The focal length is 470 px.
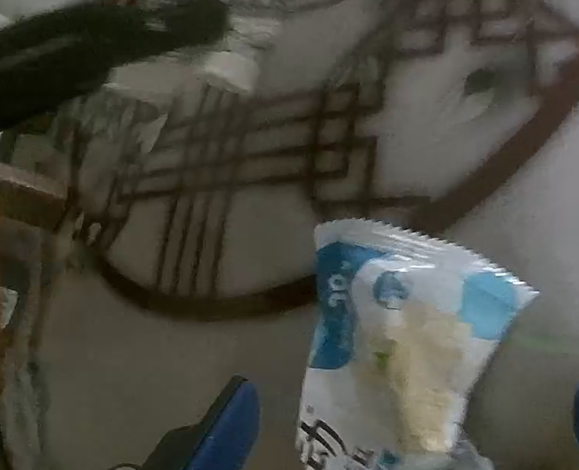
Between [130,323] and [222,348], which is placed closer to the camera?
[222,348]

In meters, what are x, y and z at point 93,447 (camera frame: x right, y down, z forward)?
(-0.133, 0.128, 0.258)

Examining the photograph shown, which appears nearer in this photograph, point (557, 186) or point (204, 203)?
point (557, 186)

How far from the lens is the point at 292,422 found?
17.9cm

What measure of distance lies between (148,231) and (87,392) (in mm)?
112

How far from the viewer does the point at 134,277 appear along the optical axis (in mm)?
265

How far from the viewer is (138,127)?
313 mm

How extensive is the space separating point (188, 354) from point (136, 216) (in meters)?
0.10

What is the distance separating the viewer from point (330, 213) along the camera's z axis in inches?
7.70

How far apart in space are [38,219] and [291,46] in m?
0.24

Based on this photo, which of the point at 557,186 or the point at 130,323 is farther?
the point at 130,323

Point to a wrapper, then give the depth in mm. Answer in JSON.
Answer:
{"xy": [409, 360], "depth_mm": 125}

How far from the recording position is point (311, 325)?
0.19 meters

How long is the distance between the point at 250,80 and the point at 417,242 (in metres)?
0.10

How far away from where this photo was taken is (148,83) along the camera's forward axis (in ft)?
0.60

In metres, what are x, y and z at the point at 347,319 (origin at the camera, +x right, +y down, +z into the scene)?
(0.017, 0.025, 0.138)

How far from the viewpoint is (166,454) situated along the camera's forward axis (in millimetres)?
87

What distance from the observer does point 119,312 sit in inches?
10.49
